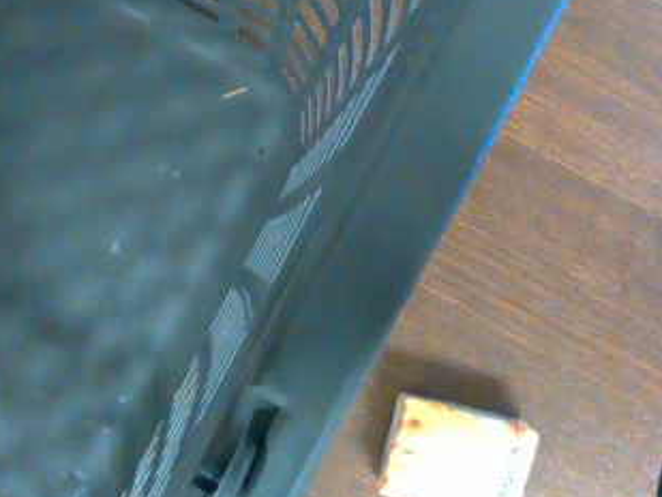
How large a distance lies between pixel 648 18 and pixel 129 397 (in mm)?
374

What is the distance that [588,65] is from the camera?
0.416 metres

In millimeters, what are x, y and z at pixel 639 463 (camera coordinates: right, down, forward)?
(178, 124, 406)

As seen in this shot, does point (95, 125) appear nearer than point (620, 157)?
Yes

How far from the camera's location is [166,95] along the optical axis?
0.374 m

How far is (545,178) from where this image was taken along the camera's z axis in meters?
0.411

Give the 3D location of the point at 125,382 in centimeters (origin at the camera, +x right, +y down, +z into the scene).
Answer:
(-10.8, 7.0, 36.5)

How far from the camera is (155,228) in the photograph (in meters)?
0.370

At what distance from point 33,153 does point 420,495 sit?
0.906 feet

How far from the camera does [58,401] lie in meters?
0.361

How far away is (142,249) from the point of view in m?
0.369

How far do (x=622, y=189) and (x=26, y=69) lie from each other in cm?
34.6

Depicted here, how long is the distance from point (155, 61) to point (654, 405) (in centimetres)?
34.6

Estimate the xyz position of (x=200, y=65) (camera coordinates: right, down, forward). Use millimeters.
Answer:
(-72, -100, 376)

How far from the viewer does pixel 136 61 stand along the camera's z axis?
374mm

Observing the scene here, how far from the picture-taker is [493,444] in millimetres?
373

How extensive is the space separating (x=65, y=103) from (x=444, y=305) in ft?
0.780

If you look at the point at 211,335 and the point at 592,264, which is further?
the point at 592,264

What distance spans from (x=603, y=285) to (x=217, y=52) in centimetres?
25.9

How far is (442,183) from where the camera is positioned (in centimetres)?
11.5

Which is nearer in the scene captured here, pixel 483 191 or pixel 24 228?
pixel 24 228
